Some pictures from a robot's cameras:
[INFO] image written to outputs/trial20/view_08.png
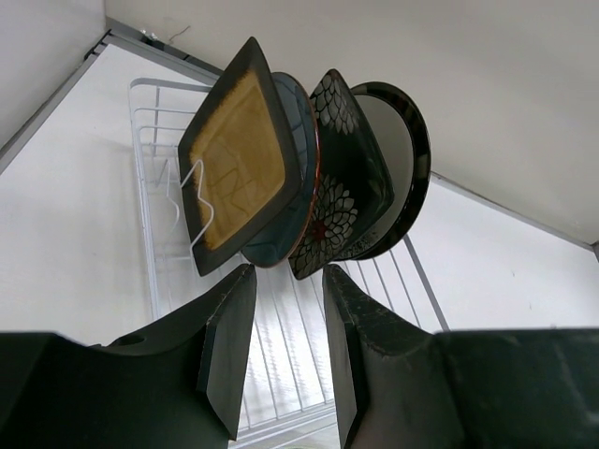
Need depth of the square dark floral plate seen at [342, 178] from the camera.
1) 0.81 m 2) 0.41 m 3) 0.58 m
2
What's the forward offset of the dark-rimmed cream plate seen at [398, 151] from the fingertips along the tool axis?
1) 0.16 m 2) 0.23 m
2
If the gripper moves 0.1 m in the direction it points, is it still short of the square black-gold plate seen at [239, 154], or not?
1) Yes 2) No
1
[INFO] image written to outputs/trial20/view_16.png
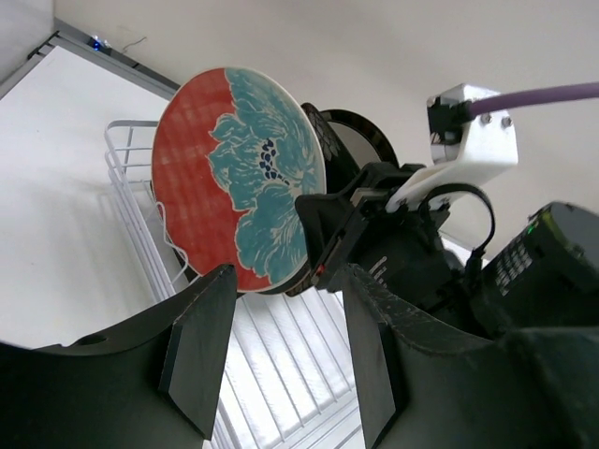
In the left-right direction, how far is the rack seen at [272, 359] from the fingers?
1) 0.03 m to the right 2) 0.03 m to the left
2
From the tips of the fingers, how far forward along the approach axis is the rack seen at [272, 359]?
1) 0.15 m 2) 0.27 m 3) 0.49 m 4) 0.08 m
4
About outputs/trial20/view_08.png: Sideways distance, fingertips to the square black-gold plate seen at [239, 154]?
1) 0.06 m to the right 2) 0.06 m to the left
2
